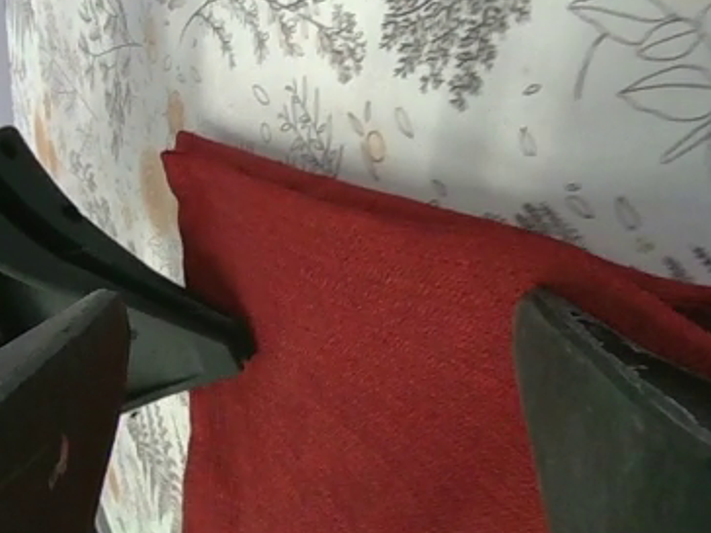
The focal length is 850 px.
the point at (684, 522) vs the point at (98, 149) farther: point at (98, 149)
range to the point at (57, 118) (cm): 53.0
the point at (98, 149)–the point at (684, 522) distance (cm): 40.6
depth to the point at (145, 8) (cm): 33.0
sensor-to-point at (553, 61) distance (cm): 14.1
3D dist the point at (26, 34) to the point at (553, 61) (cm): 53.7
